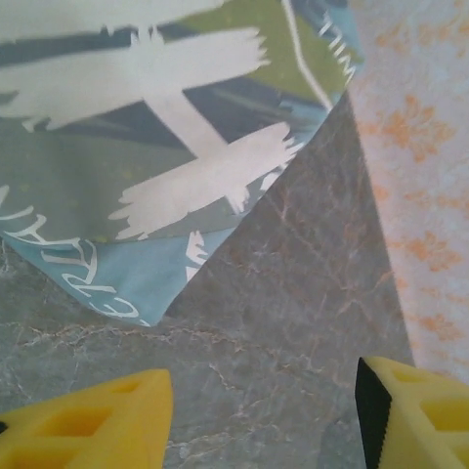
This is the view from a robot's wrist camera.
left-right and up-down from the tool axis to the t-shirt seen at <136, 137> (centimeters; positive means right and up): -4.5, 4.5
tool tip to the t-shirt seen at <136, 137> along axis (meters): 0.065
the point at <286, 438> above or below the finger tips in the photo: below
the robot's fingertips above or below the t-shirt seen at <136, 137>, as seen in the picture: below
